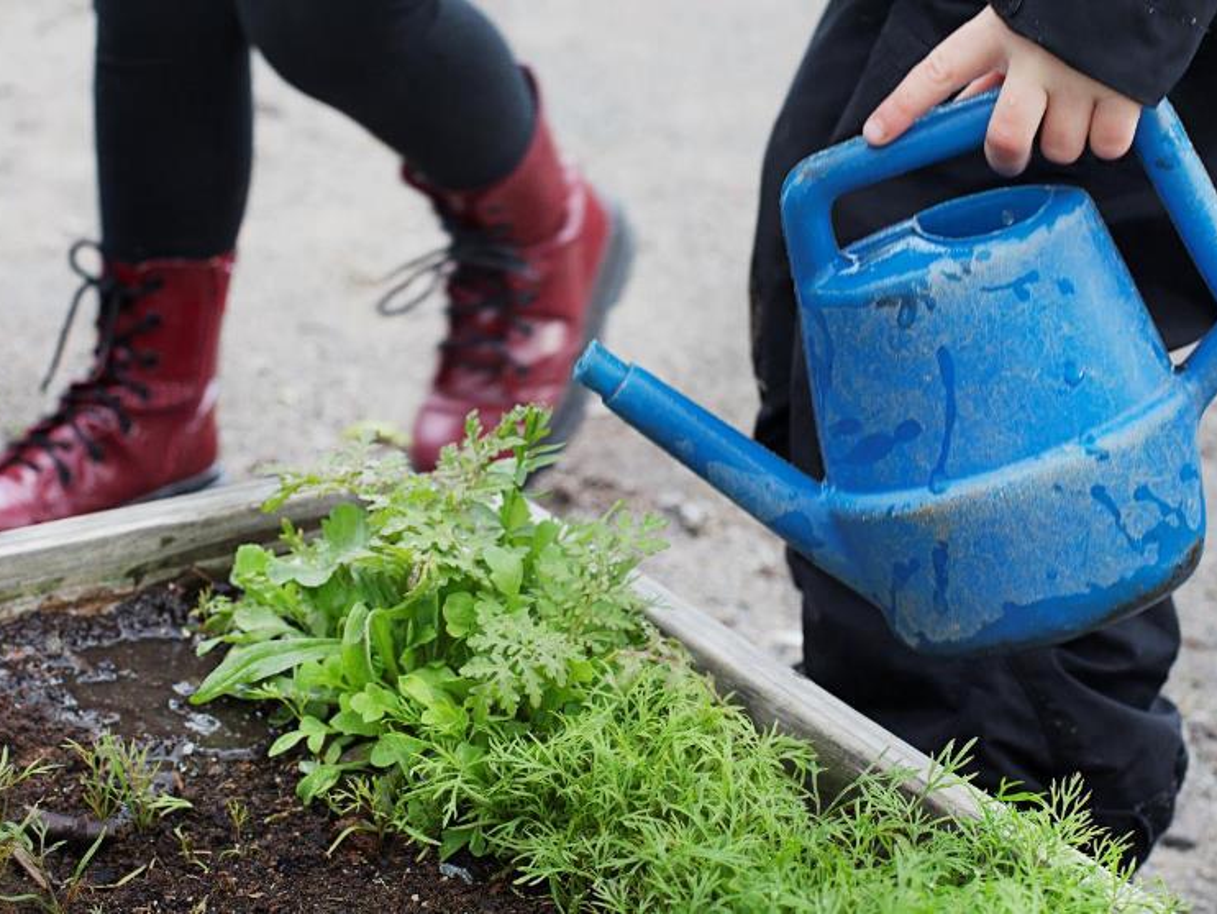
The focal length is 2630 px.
the blue watering can vs the red leather boot seen at (517, 294) farther: The red leather boot
distance between the blue watering can seen at (984, 396) and the weathered wooden plank seen at (799, 706): 17.2 centimetres
length estimate for the red leather boot seen at (517, 294): 26.2 centimetres
